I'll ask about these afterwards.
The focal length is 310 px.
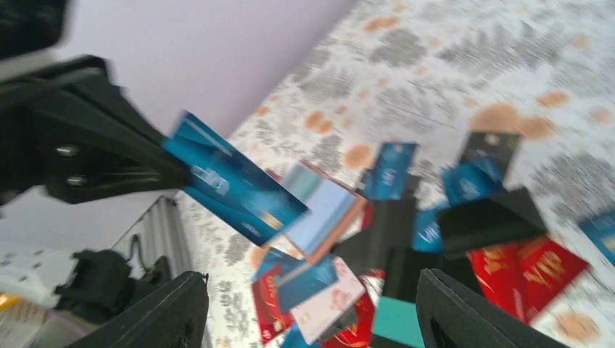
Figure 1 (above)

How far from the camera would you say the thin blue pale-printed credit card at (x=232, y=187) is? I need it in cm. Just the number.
17.6
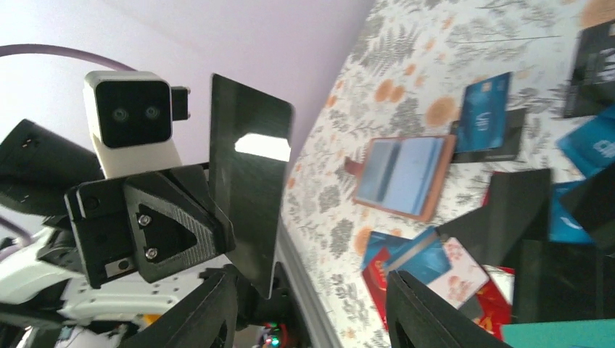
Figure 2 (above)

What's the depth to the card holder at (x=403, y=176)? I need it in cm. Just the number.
39.2
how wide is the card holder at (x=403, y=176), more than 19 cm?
no
